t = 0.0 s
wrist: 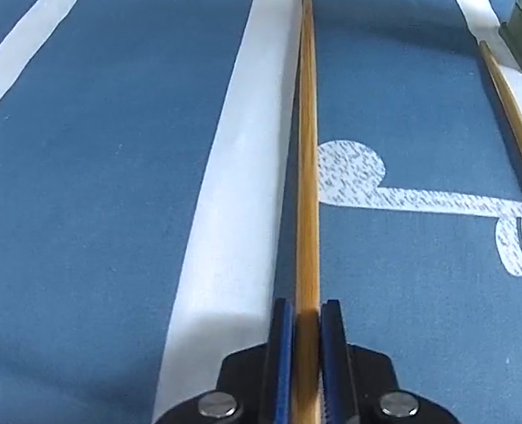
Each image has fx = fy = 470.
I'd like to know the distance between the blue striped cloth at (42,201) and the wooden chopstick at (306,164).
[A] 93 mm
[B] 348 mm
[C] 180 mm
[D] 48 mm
A
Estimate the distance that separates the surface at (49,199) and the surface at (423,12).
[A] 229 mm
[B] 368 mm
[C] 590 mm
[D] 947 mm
A
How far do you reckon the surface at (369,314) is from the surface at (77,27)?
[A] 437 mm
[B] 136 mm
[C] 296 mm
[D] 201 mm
D
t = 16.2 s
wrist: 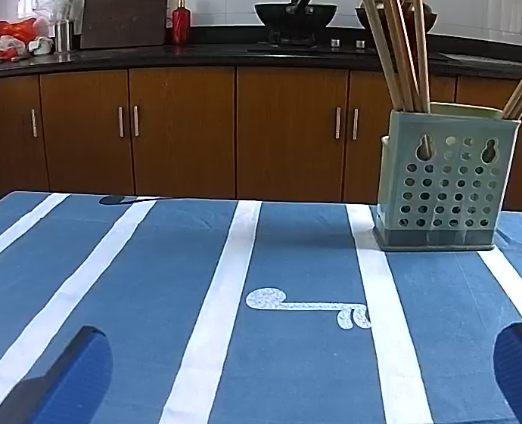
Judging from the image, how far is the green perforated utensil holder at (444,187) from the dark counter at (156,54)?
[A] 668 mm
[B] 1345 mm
B
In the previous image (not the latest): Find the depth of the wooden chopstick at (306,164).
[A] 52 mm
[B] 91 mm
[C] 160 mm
C
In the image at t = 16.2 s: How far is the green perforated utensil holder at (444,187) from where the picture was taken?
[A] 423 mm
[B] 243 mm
A
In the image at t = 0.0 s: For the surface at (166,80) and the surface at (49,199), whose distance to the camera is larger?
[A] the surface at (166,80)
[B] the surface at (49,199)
A
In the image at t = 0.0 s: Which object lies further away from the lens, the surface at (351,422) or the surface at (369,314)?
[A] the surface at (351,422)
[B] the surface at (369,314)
B
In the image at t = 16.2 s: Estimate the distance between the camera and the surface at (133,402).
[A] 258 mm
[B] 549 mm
A
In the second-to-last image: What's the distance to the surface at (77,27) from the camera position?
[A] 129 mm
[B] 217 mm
B
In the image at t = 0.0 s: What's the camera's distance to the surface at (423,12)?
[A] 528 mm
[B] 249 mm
B
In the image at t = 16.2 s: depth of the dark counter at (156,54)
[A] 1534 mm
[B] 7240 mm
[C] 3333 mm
A
